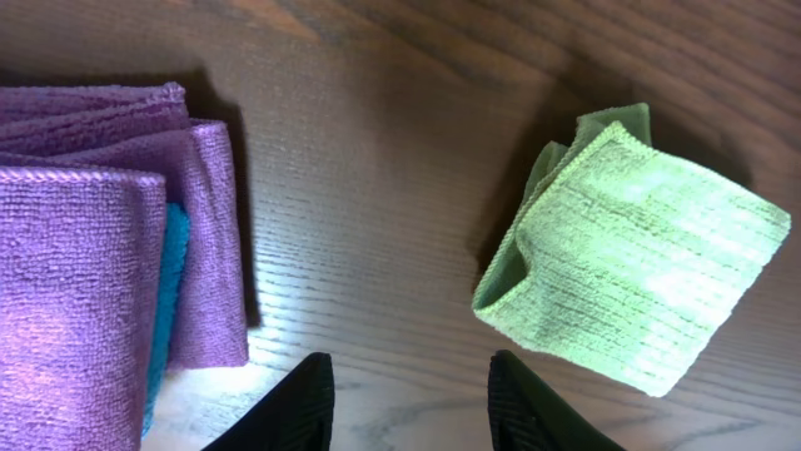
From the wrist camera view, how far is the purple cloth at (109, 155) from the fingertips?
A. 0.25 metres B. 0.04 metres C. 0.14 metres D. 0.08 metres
C.
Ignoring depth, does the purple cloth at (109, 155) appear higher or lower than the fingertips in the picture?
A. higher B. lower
A.
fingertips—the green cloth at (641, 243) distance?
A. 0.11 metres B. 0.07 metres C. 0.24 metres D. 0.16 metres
D.
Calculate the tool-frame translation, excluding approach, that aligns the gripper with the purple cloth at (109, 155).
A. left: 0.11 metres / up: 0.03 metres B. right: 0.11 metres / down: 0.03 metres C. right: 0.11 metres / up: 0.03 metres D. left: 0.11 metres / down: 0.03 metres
A.
